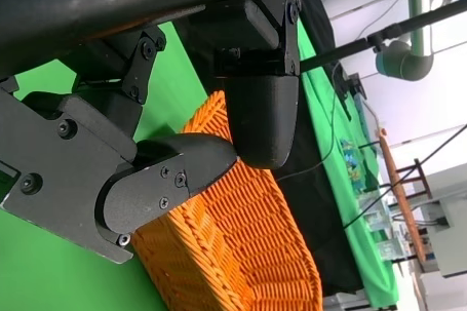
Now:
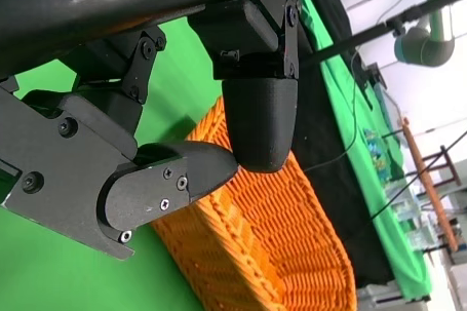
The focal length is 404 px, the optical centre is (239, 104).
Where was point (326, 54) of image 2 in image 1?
[308, 66]
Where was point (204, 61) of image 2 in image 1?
[187, 69]
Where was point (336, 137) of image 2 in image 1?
[313, 146]
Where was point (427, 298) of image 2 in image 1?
[394, 307]
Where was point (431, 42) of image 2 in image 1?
[411, 56]
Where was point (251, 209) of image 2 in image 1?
[225, 219]
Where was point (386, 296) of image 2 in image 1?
[354, 304]
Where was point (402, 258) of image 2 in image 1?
[372, 267]
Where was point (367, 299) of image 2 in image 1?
[336, 306]
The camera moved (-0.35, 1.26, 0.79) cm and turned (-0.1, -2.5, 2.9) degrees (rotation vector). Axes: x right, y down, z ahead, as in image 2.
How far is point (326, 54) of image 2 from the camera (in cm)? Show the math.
Match in image 1: (308, 66)
Lens distortion: small
Without the rotation = (308, 66) rotated by (0.1, 2.5, -2.9) degrees = (324, 61)
Shift in y = 61 − 54 = 7 px, too small to triangulate
Estimated depth ≈ 84.6 cm
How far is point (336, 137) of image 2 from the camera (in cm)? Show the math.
Match in image 1: (313, 146)
Lens distortion: small
Without the rotation = (313, 146) rotated by (0.1, 2.5, -2.9) degrees = (333, 141)
Shift in y = 141 − 137 = 4 px, too small to triangulate
Estimated depth ≈ 93.5 cm
